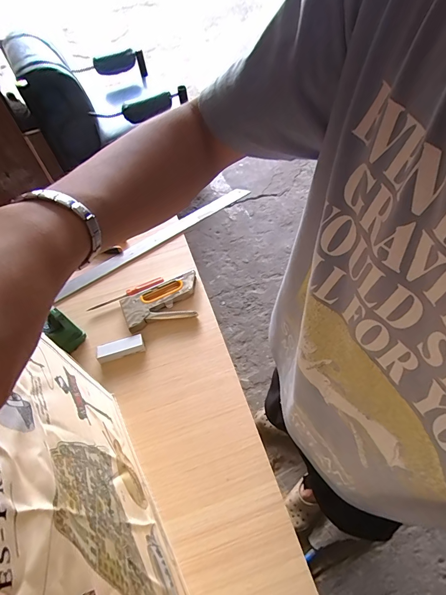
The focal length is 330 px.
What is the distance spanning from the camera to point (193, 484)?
522 millimetres

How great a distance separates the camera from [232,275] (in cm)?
177.8

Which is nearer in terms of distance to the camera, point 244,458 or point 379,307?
point 379,307

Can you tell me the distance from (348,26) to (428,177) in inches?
4.71

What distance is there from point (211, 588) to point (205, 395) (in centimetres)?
26.5

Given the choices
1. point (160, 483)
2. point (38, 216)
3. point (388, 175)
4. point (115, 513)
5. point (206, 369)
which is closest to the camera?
point (38, 216)

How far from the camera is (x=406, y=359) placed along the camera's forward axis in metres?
0.275

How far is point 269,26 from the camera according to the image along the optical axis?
0.253 metres

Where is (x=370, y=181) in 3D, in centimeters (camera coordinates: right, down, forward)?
(10.8, -8.4, 24.1)

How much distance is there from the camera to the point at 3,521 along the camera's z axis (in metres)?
0.186

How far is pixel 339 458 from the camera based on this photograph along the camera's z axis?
0.394 meters

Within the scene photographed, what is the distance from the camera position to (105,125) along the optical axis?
1858 millimetres

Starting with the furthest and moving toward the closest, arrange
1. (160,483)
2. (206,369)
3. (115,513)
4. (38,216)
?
(206,369) → (160,483) → (115,513) → (38,216)

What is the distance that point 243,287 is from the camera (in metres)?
1.726

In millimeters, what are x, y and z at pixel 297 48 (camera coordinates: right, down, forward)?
(55, -184, 245)

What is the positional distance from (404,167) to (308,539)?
1255 millimetres

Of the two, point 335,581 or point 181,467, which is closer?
point 181,467

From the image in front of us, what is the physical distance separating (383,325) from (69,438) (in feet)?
1.040

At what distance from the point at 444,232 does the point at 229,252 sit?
1.700 metres

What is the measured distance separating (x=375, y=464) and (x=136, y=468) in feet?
1.132

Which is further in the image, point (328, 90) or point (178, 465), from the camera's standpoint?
point (178, 465)

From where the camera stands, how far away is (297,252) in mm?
398

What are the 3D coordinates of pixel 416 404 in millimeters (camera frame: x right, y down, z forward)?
(164, 91, 280)
